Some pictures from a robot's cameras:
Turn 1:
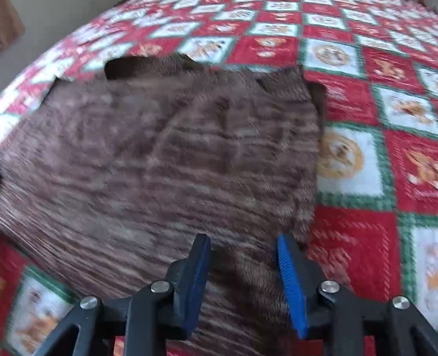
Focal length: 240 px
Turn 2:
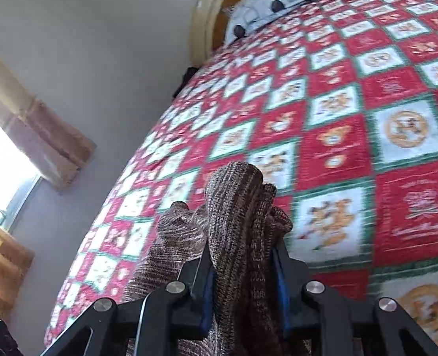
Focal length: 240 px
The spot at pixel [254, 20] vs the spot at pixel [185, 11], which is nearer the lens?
spot at pixel [254, 20]
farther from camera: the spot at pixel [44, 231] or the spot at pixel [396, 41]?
spot at pixel [44, 231]
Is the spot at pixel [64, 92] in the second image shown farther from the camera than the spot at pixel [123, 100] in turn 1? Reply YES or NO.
YES
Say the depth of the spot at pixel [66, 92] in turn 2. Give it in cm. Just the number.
144.4
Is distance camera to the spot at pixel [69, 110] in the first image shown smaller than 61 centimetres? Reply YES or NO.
YES
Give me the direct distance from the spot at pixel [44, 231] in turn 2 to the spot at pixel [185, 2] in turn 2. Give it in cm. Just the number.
179.3
